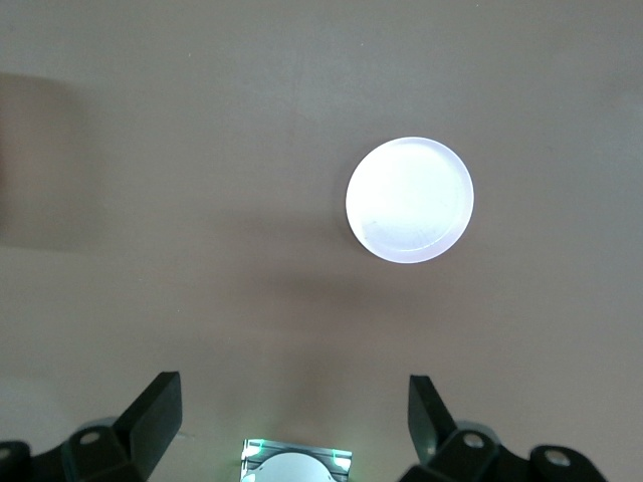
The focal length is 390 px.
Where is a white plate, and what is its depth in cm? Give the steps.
Pixel: (409, 195)
Endpoints: (364, 245), (456, 154)
Apparent size = sqrt((456 - 364)^2 + (245 - 154)^2) = 129 px
Actual size: about 18.7 cm
Depth = focal length * actual size / apparent size = 390 * 18.7 / 129 = 56.5 cm
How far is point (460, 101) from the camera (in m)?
0.549
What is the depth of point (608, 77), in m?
0.535
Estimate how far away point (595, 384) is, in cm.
65.2
